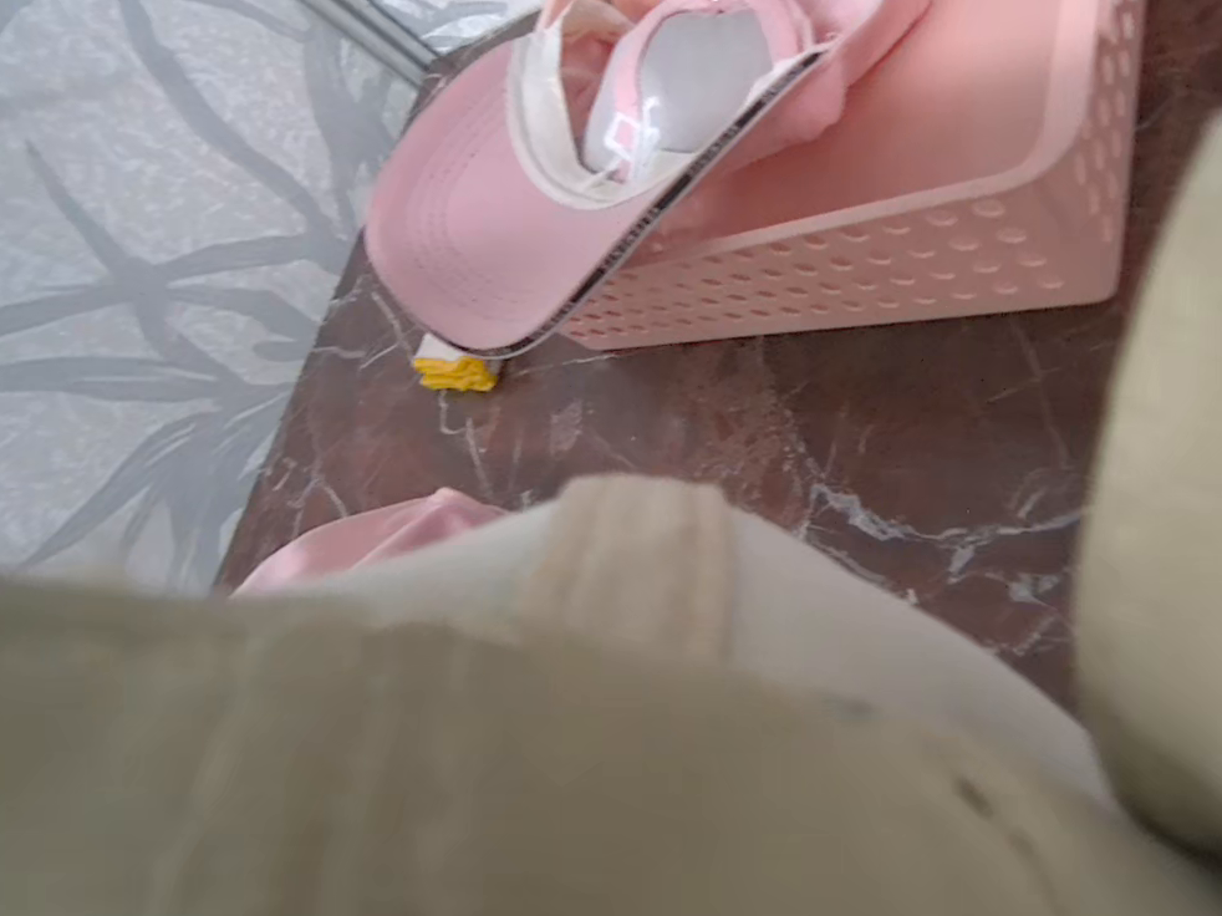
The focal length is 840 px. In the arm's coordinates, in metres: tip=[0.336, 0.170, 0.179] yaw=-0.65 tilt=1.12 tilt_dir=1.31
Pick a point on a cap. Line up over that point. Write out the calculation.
Cap: at (473, 869)
Going straight down, the gripper lands at: (1162, 896)
Error right in the picture ≈ 0.013 m (measured in the arm's xy plane; from this camera angle, the point appears left of the landing spot)
Error up in the picture ≈ -0.002 m
Picture right, in the arm's axes = (cos(yaw), sin(yaw)) = (cos(-0.65), sin(-0.65)) = (0.796, -0.605)
Picture up, in the arm's axes = (-sin(yaw), cos(yaw)) = (0.605, 0.796)
Move = error right × picture right + error up × picture up = 0.013 × (0.796, -0.605) + (-0.002) × (0.605, 0.796) = (0.009, -0.009) m
Goal = tip + move = (0.336, 0.170) + (0.009, -0.009) = (0.345, 0.161) m
Length of the move = √(0.009² + (-0.009)²) = 0.013 m
Lined up before the move (within 0.02 m)? 0.013 < 0.02, so yes
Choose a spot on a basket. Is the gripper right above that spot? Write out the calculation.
Basket: at (859, 259)
Going straight down, the gripper lands at: (1162, 896)
Error right in the picture ≈ -0.041 m
Error up in the picture ≈ 0.173 m
Picture right, in the arm's axes = (cos(yaw), sin(yaw)) = (cos(-0.65), sin(-0.65)) = (0.796, -0.605)
Picture up, in the arm's axes = (-sin(yaw), cos(yaw)) = (0.605, 0.796)
Move = error right × picture right + error up × picture up = -0.041 × (0.796, -0.605) + 0.173 × (0.605, 0.796) = (0.072, 0.163) m
Goal = tip + move = (0.336, 0.170) + (0.072, 0.163) = (0.408, 0.333) m
Length of the move = √(0.072² + 0.163²) = 0.178 m
Lined up (within 0.02 m)? 0.178 ≥ 0.02, so no
